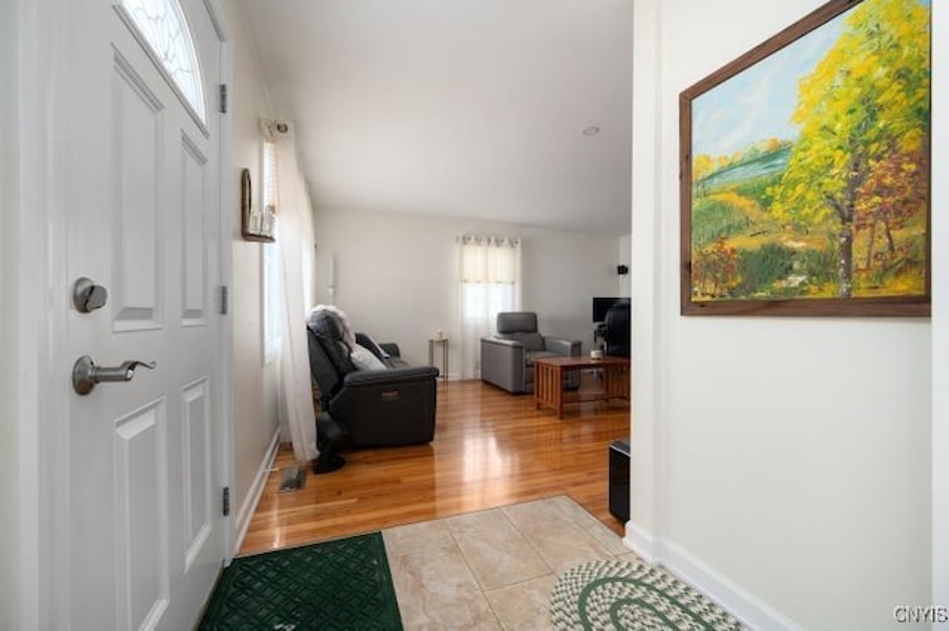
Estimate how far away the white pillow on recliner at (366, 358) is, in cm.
296.7
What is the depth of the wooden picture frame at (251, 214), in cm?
176.4
